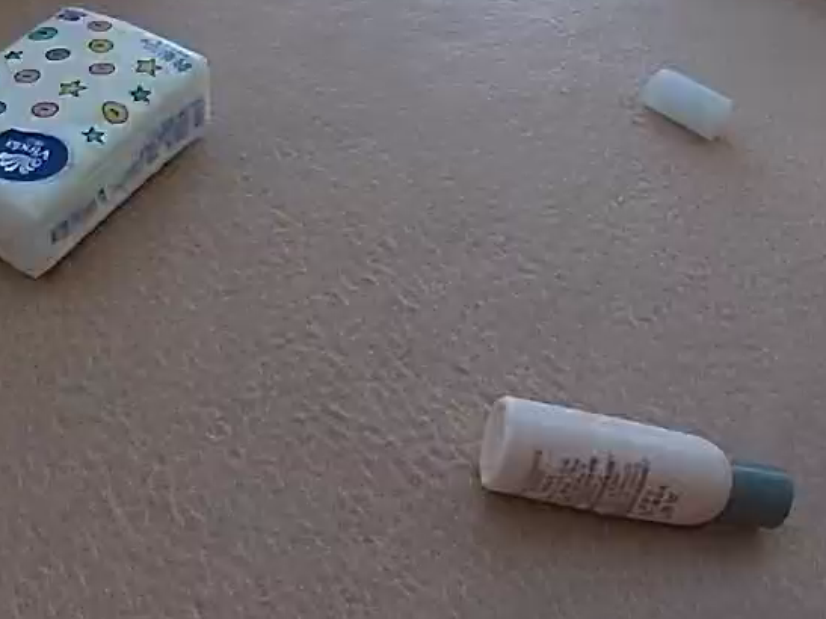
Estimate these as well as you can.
- A graduated filter darkens the photo progressively toward its bottom edge. Which of the tissue pack or the small pink bottle at pixel x=634, y=468 gets darkened more?
A) the tissue pack
B) the small pink bottle
- B
- If a robot used the small white cylinder at pixel x=687, y=101's position as its estimate of where the tissue pack is, which way would that estimate be off in the image, left or right?
A) right
B) left
- A
- To nest the tissue pack onto the small white cylinder at pixel x=687, y=101, which horizontal direction must the tissue pack move as the camera sees it: right or left?
A) left
B) right
- B
- The small pink bottle at pixel x=634, y=468 sits toward which compass direction, west or east, if this photo was taken with the camera level and looking south?
A) east
B) west
- B
- After rotating the image 180 degrees, would the tissue pack be shown lower than the small pink bottle at pixel x=634, y=468?
A) yes
B) no
- A
- Pulled directly away from the camera, would the tissue pack lead the way ahead of the small white cylinder at pixel x=687, y=101?
A) no
B) yes
- A
